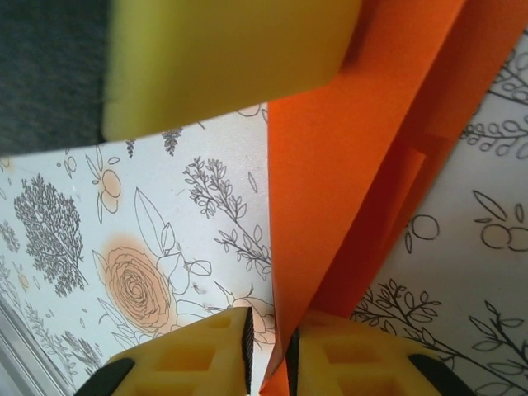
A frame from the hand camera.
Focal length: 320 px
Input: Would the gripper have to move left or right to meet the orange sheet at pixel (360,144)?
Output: Right
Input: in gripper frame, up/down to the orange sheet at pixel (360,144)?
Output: 2.1 inches up
